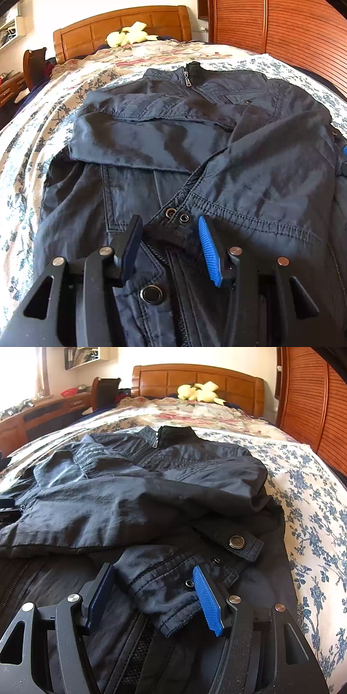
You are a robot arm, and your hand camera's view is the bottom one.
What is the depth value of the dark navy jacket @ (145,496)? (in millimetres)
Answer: 140 millimetres from the camera.
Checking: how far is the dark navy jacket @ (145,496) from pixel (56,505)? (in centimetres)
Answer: About 10.5 centimetres.
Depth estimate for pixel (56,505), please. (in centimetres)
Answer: Its depth is about 14.8 centimetres.
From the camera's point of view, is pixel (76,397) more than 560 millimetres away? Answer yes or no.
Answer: yes
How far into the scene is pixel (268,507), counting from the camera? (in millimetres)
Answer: 198 millimetres, roughly.
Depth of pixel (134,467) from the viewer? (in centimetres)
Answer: Roughly 28.8 centimetres.
